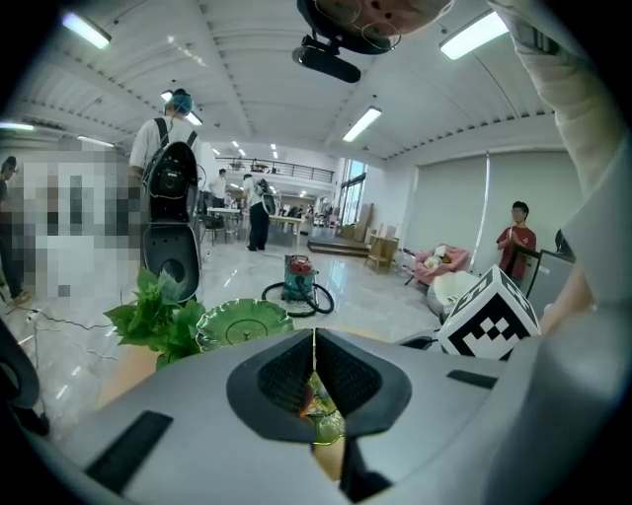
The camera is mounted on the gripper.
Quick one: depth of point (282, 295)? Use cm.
153.8 centimeters

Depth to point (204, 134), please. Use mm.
2764 millimeters

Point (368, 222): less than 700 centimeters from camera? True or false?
true

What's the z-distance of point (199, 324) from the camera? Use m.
0.212 meters

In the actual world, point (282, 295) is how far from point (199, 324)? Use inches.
53.8 inches

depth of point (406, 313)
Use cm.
158.6 centimeters

